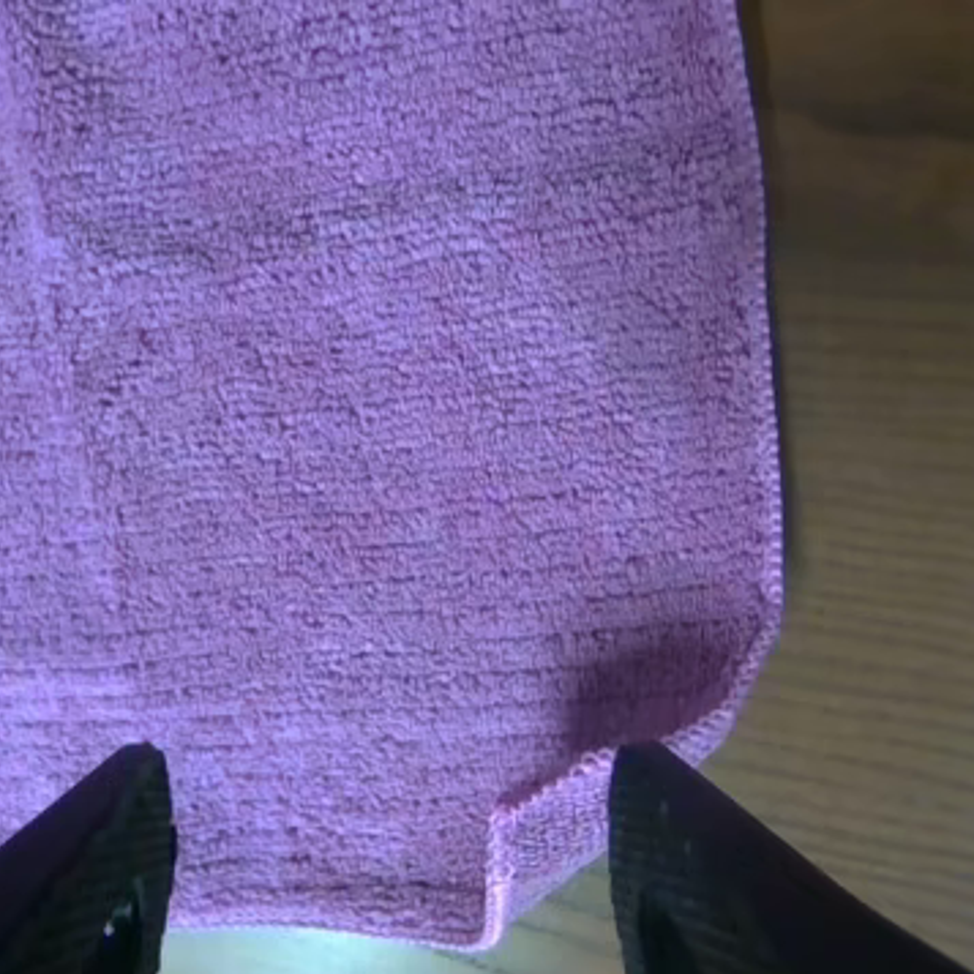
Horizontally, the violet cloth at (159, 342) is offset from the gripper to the left.
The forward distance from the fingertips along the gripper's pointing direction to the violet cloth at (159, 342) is 11.5 centimetres.
